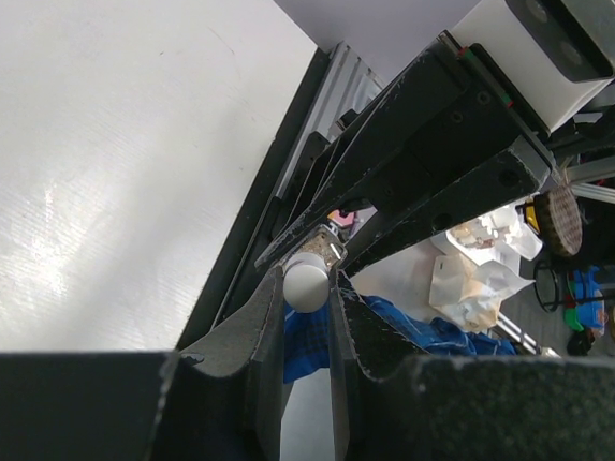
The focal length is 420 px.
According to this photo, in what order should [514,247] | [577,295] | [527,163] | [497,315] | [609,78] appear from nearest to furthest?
[609,78] < [527,163] < [497,315] < [514,247] < [577,295]

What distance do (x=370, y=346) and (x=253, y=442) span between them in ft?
0.093

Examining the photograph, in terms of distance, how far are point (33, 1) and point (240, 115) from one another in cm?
25.1

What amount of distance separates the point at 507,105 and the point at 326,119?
1.735 feet

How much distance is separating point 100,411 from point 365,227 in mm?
186

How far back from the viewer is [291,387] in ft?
1.775

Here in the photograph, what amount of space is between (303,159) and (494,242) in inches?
18.01

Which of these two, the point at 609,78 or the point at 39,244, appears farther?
the point at 39,244

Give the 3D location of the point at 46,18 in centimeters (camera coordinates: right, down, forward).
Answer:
(-27.2, -22.1, 43.6)

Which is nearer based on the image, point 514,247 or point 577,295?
point 514,247

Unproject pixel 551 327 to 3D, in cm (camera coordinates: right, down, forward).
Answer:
(172.9, 68.9, 294.4)

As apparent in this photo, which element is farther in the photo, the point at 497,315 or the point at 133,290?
the point at 497,315

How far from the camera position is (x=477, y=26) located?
165 millimetres

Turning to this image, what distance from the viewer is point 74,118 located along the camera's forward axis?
0.437 meters

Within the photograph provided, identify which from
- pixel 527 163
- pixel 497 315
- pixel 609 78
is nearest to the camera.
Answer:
pixel 609 78

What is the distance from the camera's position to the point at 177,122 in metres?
0.512

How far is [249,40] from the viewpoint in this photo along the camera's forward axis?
0.607 meters

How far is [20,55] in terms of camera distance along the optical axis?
0.415 m

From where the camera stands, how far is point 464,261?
0.749 metres

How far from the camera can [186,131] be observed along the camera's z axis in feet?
1.697

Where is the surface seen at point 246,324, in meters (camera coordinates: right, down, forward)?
(-0.014, 0.021, 0.094)

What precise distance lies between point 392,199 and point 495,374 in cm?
19.0

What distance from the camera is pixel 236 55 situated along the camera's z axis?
23.09 inches
